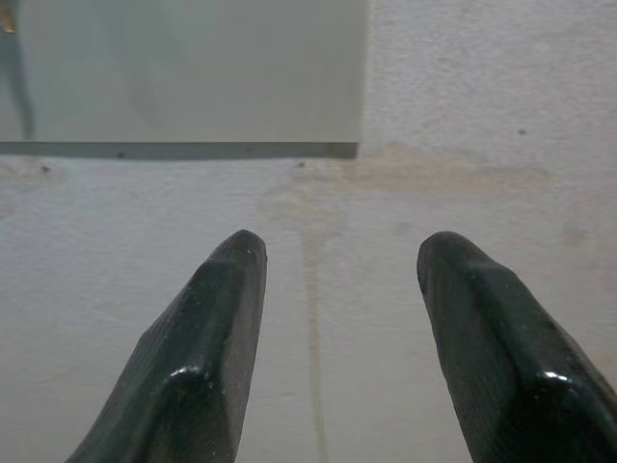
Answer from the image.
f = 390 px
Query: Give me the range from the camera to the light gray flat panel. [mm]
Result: 219
